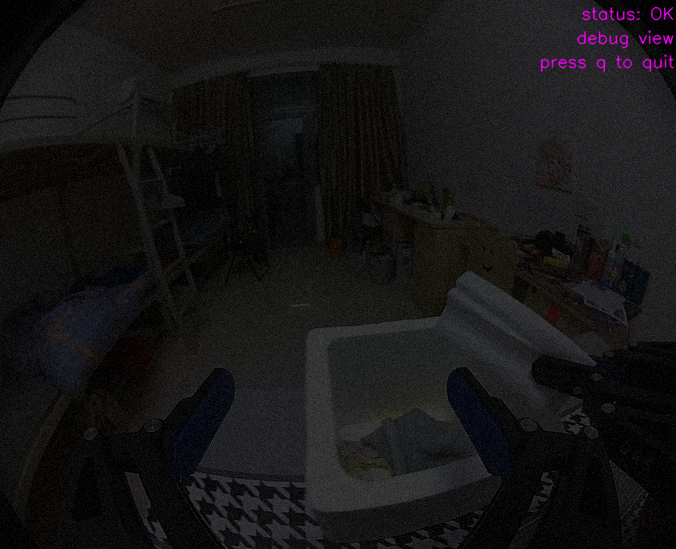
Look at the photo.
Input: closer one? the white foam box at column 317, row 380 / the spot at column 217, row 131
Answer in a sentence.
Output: I'd say the white foam box at column 317, row 380.
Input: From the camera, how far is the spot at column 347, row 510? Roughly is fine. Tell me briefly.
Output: Roughly 10 cm from the viewpoint.
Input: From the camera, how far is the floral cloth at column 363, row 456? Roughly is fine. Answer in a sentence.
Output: The floral cloth at column 363, row 456 sits about 22 cm away.
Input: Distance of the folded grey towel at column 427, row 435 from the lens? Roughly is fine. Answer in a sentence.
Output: I'd say 20 cm.
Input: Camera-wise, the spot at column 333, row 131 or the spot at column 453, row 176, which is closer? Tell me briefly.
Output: Should be the spot at column 453, row 176.
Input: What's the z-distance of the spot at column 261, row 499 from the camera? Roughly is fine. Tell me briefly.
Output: Maybe 22 cm.
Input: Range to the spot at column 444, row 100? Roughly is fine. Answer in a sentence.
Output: That's 194 cm.
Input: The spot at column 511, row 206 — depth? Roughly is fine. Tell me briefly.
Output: Somewhere near 146 cm.
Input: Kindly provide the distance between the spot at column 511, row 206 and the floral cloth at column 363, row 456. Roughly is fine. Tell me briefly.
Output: About 188 cm, straight-line.
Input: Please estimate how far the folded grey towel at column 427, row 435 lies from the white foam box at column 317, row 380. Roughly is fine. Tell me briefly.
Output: Somewhere around 12 cm.
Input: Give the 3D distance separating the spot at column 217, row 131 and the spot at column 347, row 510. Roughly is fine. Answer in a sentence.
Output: I'd say 391 cm.
